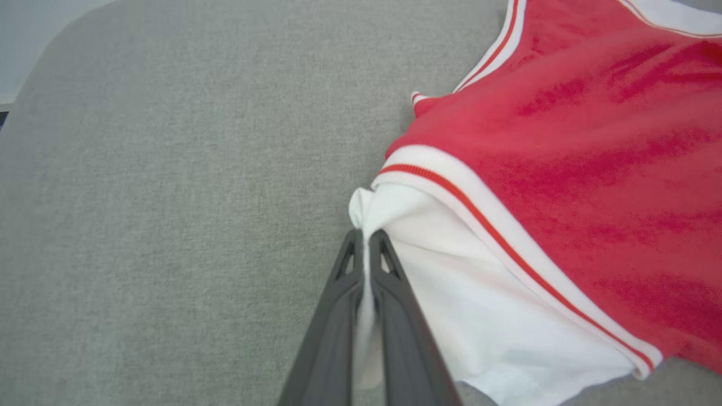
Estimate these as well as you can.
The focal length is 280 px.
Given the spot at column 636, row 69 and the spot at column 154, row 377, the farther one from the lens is the spot at column 636, row 69.
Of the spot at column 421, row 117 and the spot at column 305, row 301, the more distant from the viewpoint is the spot at column 421, row 117.
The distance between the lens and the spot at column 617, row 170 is 14 cm.
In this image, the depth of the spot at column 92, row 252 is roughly 15 cm.
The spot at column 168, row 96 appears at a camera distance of 18 cm.
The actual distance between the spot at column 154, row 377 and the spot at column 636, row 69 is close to 32 cm.
